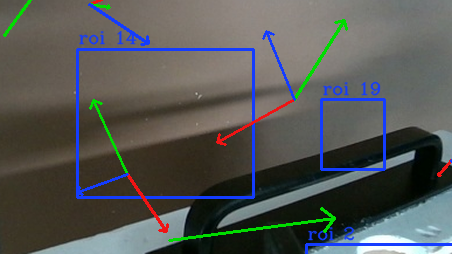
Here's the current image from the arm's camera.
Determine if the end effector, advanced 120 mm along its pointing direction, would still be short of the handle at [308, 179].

no

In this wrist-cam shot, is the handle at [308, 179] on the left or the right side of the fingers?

right

